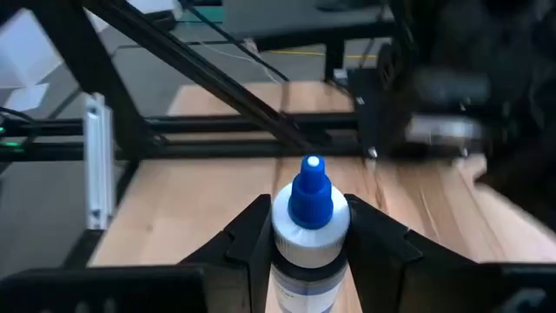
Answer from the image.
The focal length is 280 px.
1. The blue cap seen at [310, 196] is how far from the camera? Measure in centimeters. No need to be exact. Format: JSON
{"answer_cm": 8}
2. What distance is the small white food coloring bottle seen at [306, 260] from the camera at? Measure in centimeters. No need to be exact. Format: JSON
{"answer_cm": 9}
